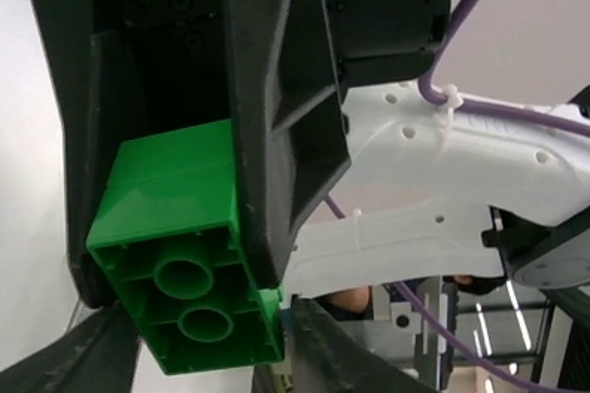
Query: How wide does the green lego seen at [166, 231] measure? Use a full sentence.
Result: For the green lego seen at [166, 231], the width is 0.030 m.
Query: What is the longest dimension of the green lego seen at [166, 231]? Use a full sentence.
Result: Physically, the green lego seen at [166, 231] is about 0.059 m in length.
